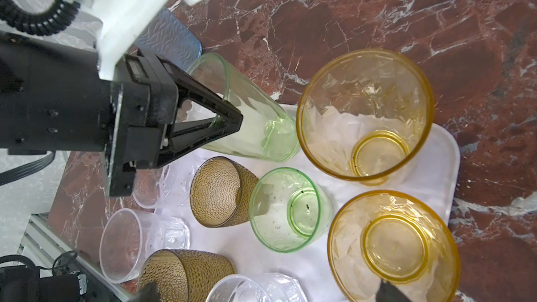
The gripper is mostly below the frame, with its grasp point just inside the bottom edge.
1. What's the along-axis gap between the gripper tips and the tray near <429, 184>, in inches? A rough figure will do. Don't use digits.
Six inches
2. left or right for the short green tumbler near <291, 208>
Right
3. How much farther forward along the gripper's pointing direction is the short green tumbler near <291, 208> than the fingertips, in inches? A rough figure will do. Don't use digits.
Seven inches
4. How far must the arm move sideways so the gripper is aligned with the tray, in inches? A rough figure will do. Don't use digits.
Six inches to the right
